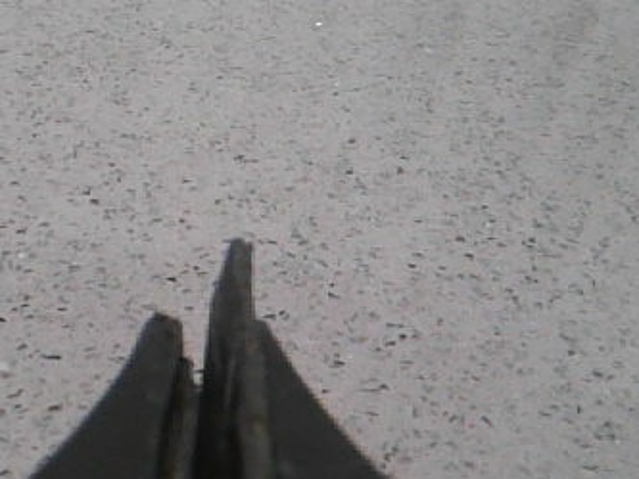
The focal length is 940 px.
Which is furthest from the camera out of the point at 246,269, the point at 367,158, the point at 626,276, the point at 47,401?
the point at 367,158

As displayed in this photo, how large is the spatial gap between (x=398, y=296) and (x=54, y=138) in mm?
111

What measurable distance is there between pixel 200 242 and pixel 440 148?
0.100 metres

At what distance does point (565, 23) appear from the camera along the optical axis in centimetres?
42.4

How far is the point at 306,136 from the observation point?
11.76 inches

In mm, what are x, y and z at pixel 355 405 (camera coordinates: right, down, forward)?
(7, 35, 204)

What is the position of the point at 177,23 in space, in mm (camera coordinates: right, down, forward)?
(-55, -84, 357)

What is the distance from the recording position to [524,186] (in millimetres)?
296

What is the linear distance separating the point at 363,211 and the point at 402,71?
4.07 inches

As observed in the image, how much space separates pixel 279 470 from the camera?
0.081 m

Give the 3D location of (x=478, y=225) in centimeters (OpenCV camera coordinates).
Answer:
(4.5, -0.4, 27.3)

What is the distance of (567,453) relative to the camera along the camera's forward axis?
0.674 feet

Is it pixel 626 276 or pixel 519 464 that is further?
pixel 626 276

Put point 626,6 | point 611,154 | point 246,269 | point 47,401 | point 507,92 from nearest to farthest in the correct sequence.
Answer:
point 246,269 → point 47,401 → point 611,154 → point 507,92 → point 626,6

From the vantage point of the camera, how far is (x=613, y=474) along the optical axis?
20.4 cm

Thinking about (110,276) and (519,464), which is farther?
(110,276)

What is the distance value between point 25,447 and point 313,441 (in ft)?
0.350

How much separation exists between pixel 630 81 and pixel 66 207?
0.779ft

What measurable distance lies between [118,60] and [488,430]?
18.6 centimetres

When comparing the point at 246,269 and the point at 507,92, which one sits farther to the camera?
the point at 507,92

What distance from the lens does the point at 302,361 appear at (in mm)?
212

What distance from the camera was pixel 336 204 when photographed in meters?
0.269

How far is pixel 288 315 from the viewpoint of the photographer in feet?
0.737
